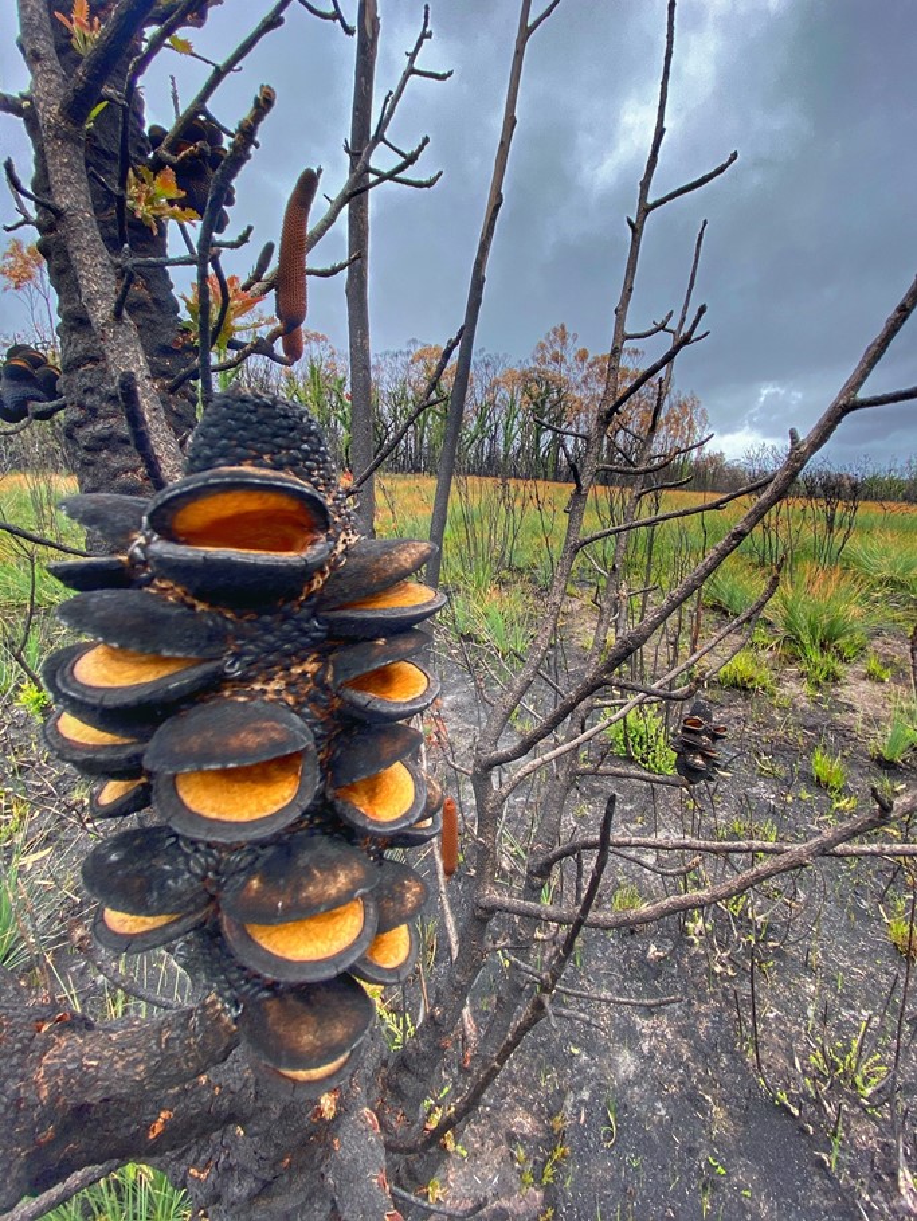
(1) Can you estimate how long the small seed pod on branch seen at x=294, y=265 is in inches?
Solution: 3.7 inches
(2) What distance is the small seed pod on branch seen at x=294, y=265 from the camera at in inches?
Solution: 13.1 inches
